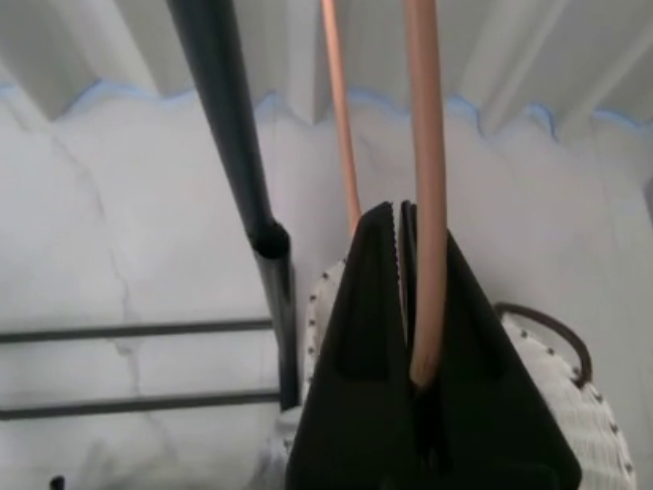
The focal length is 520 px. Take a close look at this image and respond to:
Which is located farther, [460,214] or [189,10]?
[460,214]

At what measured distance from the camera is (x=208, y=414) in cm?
102.3

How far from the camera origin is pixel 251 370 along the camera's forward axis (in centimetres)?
105.1

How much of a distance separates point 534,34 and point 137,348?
39.22 inches

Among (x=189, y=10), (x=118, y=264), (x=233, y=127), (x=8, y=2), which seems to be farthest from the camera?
(x=118, y=264)

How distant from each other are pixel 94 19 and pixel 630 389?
1349mm

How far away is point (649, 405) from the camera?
41.92 inches

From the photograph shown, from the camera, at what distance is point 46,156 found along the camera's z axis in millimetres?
1178

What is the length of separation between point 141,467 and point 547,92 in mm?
1163

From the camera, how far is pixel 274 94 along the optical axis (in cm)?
120.6

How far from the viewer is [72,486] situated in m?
0.974

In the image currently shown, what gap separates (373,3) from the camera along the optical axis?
941mm

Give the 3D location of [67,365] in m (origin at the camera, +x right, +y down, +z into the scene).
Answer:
(-0.511, 0.238, 1.040)

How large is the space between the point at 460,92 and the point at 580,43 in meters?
0.309

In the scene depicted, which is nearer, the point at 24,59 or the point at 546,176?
the point at 24,59

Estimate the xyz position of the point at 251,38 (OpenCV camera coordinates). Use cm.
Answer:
(-14.6, -40.2, 99.5)

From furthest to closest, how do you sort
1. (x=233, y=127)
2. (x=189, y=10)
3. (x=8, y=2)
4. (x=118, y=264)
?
(x=118, y=264) > (x=8, y=2) > (x=233, y=127) > (x=189, y=10)

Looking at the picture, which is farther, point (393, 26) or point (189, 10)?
point (393, 26)

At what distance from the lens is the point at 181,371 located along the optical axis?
41.13 inches

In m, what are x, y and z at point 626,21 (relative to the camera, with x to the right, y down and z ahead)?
(0.558, -0.415, 0.905)

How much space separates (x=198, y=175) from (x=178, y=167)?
2.01 inches

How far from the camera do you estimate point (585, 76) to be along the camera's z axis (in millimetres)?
1066

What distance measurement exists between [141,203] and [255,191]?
936 mm
